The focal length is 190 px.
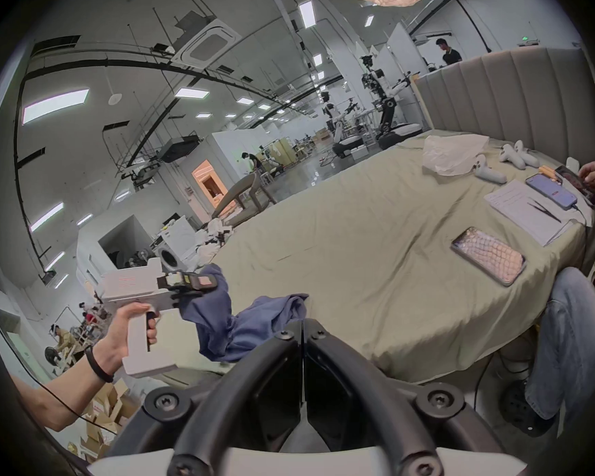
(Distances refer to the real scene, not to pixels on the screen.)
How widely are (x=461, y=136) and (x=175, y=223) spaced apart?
10.885 ft

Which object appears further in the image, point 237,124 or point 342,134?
point 237,124

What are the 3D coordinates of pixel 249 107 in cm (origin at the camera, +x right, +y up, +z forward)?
(-205.6, 543.9, 678.7)

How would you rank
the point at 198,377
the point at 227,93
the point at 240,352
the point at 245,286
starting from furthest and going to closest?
the point at 227,93
the point at 245,286
the point at 198,377
the point at 240,352

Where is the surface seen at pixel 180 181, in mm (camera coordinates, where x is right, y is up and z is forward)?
(-4947, 2368, 7011)

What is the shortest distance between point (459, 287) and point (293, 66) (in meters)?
9.031

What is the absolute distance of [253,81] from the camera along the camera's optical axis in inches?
250.14

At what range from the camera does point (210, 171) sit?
714.7cm

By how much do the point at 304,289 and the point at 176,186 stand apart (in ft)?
28.102

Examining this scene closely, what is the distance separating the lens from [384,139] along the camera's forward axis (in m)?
2.299

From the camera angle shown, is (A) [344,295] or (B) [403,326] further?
(A) [344,295]

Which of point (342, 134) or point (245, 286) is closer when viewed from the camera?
point (245, 286)

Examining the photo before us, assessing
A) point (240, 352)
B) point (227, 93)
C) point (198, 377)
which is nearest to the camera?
point (240, 352)

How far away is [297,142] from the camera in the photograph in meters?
6.924

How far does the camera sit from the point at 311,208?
889 millimetres

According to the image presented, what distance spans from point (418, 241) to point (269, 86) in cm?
901.1

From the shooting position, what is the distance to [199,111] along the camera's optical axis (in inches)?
242.24

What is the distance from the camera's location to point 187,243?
8.981 ft

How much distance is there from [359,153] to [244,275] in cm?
341.2

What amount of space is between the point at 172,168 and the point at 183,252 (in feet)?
20.788

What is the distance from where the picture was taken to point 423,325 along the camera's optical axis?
229 millimetres

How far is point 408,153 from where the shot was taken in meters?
0.820

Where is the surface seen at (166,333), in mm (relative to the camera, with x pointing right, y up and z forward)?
(-554, -401, 633)
